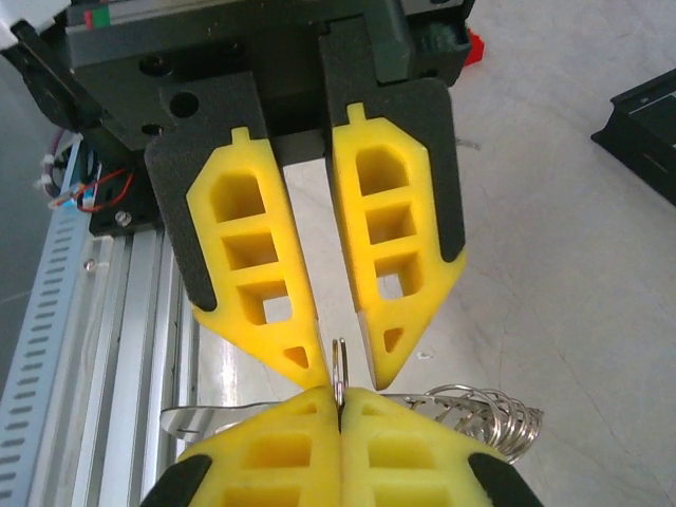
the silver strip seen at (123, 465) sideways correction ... left: 14.5 centimetres
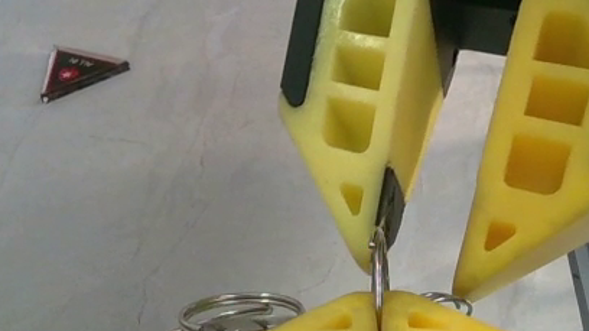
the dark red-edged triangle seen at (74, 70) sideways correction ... left: 23.9 centimetres
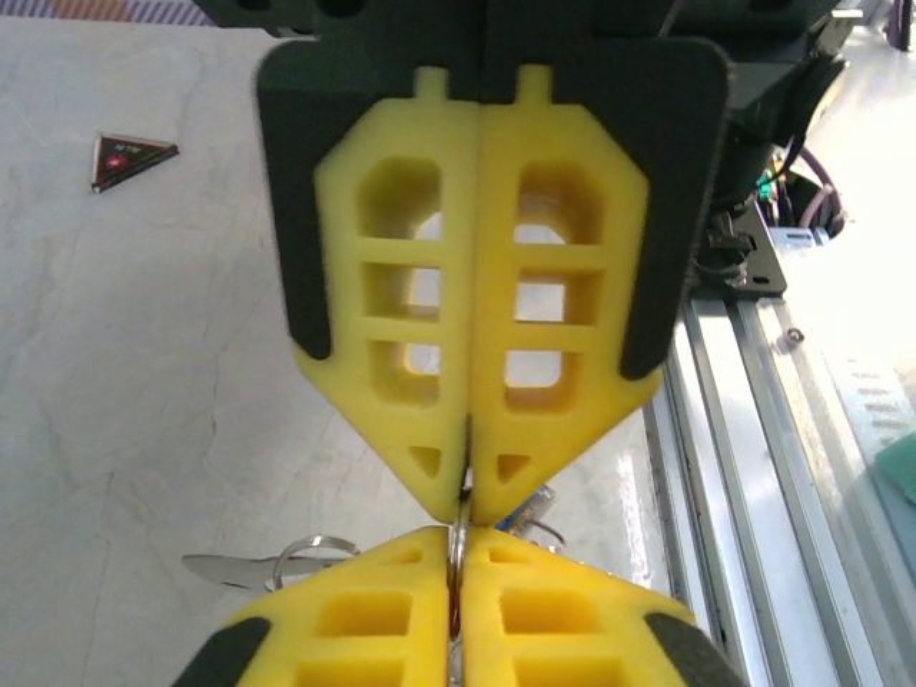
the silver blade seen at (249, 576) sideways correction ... left: 9.3 centimetres
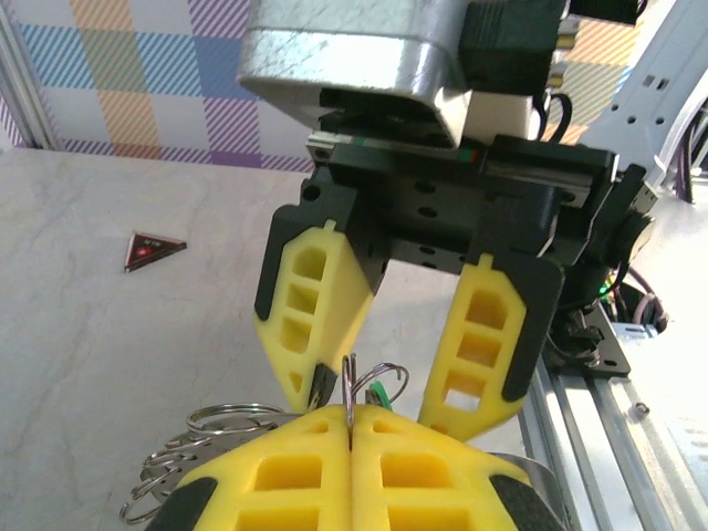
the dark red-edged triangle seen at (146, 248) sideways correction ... left: 22.1 centimetres
